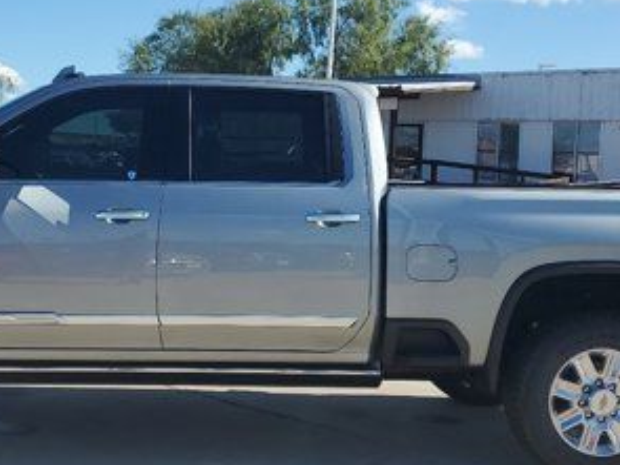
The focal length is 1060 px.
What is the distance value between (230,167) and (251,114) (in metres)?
0.31

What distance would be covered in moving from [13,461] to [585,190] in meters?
3.11

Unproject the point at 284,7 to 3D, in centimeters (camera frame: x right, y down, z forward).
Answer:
(-107, -977, 4557)

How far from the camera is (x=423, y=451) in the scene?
5900mm

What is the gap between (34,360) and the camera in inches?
196

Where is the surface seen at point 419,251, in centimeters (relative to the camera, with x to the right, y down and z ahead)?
(51, 8, 510)

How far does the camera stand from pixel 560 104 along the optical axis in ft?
86.4

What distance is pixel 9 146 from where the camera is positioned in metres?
4.99

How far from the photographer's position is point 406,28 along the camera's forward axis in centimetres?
4853

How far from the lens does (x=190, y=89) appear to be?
520 centimetres

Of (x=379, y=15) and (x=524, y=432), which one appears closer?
(x=524, y=432)

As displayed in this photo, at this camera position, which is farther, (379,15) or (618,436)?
(379,15)

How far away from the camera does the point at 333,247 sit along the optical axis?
503 centimetres

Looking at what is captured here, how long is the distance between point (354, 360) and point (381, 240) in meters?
0.60

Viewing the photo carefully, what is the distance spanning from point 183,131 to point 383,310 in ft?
4.21

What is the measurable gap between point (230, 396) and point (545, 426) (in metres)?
2.26

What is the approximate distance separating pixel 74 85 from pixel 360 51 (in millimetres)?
41630

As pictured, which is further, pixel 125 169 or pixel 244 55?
pixel 244 55

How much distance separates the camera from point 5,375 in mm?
4943

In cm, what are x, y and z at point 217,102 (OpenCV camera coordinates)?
(-46, -65, 522)

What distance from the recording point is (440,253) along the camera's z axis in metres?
5.12
